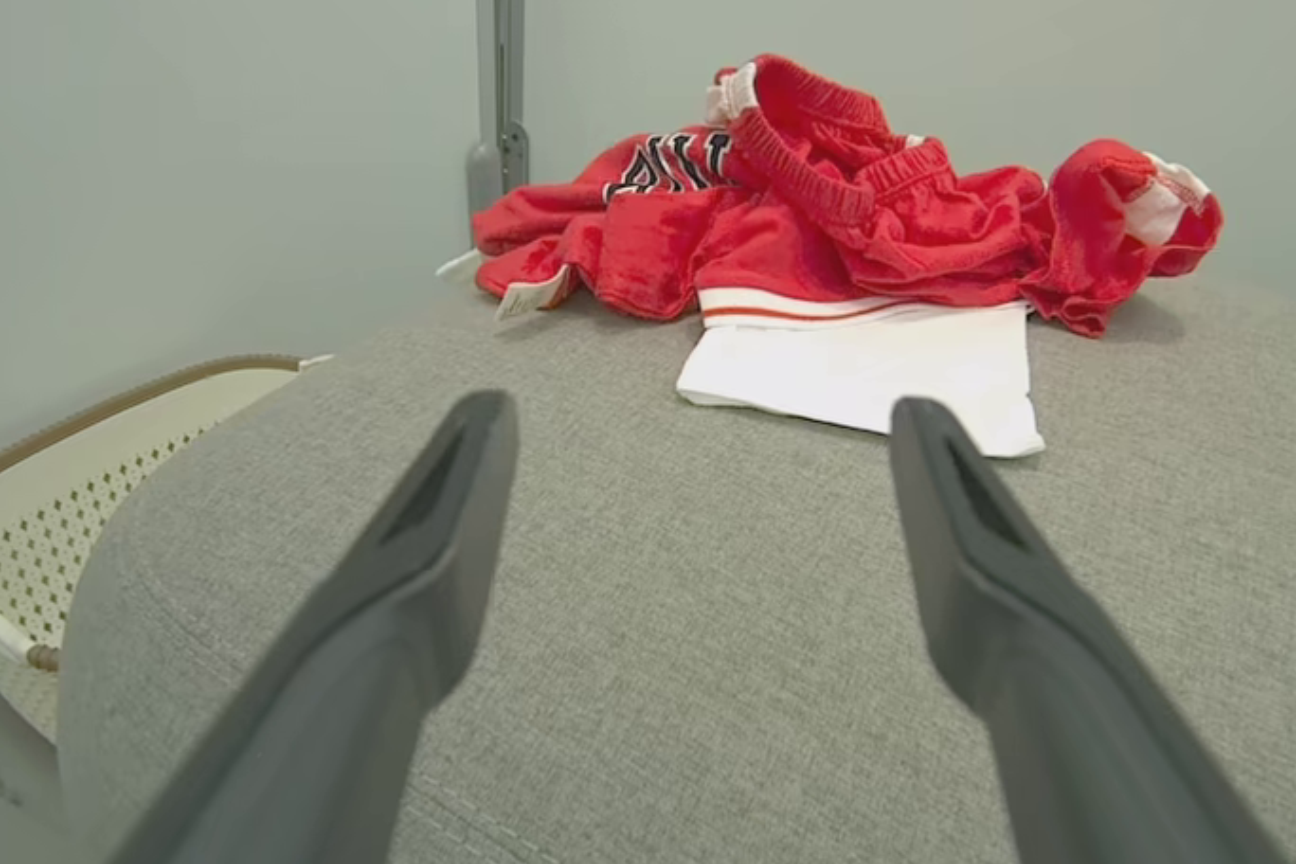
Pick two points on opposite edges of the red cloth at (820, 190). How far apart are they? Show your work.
Actual size ≈ 29.8 cm
Edge pixels: (570, 182), (1216, 205)
Apparent size = √((1216 - 570)² + (205 - 182)²) = 646 px
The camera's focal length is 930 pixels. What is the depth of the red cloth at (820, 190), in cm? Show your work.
Distance = focal length · actual size / apparent size = 930 · 29.8 / 646 = 42.9 cm
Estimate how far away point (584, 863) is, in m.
0.229
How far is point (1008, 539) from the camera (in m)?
0.085
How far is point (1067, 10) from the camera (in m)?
0.762
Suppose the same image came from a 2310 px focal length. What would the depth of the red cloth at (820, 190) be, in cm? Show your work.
Distance = focal length · actual size / apparent size = 2310 · 29.8 / 646 = 106.6 cm
